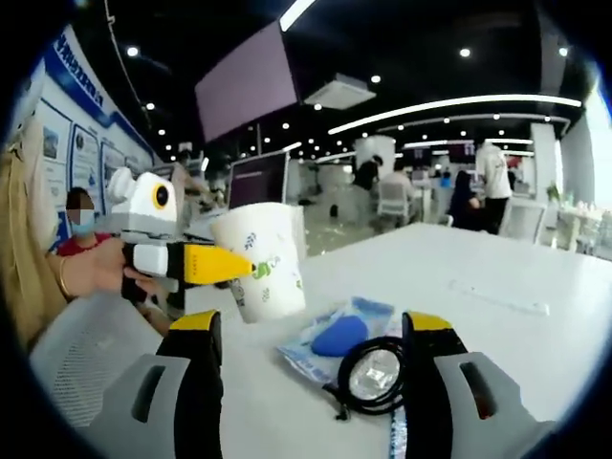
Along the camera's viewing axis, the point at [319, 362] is 247 millimeters out.
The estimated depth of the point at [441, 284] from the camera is 416 millimeters.
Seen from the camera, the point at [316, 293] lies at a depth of 466 millimeters.
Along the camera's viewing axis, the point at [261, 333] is 331 millimeters out.
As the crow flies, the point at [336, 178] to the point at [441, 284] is 4867 millimeters.
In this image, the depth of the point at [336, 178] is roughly 5078 millimeters.
